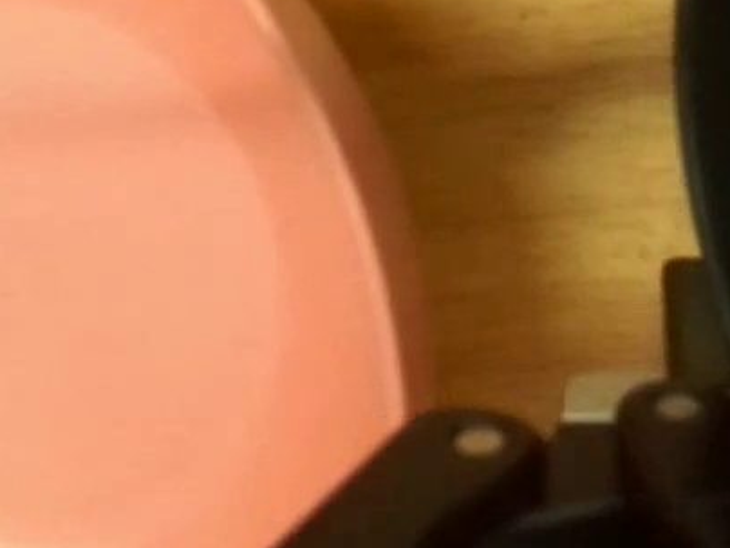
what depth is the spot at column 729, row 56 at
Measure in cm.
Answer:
14.1 centimeters
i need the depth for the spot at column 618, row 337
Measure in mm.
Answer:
202 millimeters
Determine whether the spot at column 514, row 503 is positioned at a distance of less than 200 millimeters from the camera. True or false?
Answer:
True
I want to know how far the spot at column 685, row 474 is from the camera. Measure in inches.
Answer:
4.4 inches
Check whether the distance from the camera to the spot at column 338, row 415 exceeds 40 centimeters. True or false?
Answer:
False
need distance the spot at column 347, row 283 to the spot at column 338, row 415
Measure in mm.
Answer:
20 millimeters
